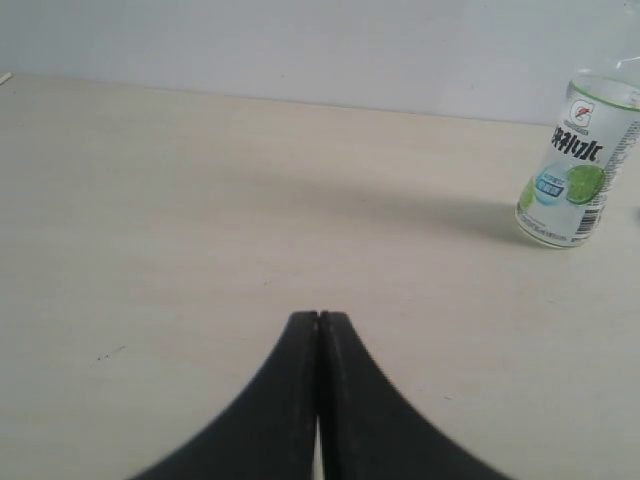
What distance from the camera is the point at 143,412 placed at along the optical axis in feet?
0.939

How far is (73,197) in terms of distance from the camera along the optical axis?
445 mm

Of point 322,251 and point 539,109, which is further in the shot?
point 539,109

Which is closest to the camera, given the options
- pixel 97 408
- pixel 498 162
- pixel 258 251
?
pixel 97 408

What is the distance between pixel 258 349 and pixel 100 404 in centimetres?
9.8

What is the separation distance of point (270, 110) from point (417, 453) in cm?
60.5

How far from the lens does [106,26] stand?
1.986 feet

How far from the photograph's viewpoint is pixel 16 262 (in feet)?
1.225

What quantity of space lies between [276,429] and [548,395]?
311 millimetres

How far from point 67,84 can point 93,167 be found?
8.55 inches

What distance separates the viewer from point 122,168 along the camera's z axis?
0.493 meters

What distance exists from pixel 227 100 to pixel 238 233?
0.286 m

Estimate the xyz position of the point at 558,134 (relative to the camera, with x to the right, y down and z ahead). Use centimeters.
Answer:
(20.5, -7.1, 42.4)

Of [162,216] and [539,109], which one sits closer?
[162,216]

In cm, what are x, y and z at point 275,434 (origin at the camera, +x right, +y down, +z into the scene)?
(-0.6, 2.9, 6.7)

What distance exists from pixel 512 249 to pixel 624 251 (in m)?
0.109

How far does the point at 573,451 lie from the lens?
29.3 cm

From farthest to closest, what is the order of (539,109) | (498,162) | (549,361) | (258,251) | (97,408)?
(539,109), (498,162), (258,251), (549,361), (97,408)

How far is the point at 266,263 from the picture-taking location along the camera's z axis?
1.309ft

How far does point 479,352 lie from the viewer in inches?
13.64

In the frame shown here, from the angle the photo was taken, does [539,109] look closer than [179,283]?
No

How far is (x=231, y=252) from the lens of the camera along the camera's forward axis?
0.406m

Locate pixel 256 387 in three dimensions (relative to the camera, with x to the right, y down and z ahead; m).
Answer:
(-0.010, 0.027, 0.079)
